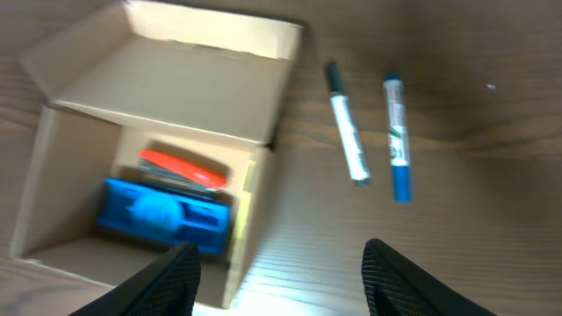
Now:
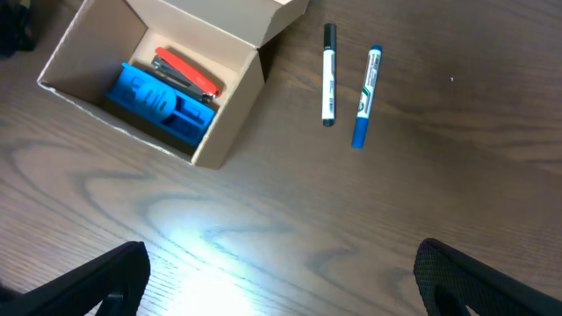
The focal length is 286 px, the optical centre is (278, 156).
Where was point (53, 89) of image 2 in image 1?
[32, 260]
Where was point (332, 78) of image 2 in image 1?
[353, 129]
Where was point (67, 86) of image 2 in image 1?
[50, 239]
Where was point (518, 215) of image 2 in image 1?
out of view
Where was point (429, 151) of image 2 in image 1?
[487, 180]
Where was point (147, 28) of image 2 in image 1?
[121, 126]
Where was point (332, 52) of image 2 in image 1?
[342, 97]
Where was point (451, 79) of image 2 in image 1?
[489, 87]
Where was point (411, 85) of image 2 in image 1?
[444, 108]
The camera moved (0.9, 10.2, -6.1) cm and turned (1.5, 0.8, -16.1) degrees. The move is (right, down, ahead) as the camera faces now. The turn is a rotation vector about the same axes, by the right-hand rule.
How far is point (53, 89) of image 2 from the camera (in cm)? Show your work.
In image 1: (32, 260)
Lens distortion: small
Without the rotation = (32, 260) rotated by (-1.5, -0.8, 16.1) degrees = (3, 195)
Parallax in y = 195 - 89 = 106 px
Pixels from centre = 195 - 156 = 39 px
Depth = (focal length · move down - pixels from centre · move ahead) / parallax = (286 · 10.2 - 39 · (-6.1)) / 106 = (2917.2 - (-237.9)) / 106 = 3155.1 / 106 = 29.8 cm
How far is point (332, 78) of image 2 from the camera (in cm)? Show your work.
In image 1: (353, 129)
Lens distortion: small
Without the rotation = (353, 129) rotated by (-1.5, -0.8, 16.1) degrees = (352, 158)
Parallax in y = 158 - 78 = 80 px
Pixels from centre = 158 - 156 = 2 px
Depth = (focal length · move down - pixels from centre · move ahead) / parallax = (286 · 10.2 - 2 · (-6.1)) / 80 = (2917.2 - (-12.2)) / 80 = 2929.4 / 80 = 36.6 cm
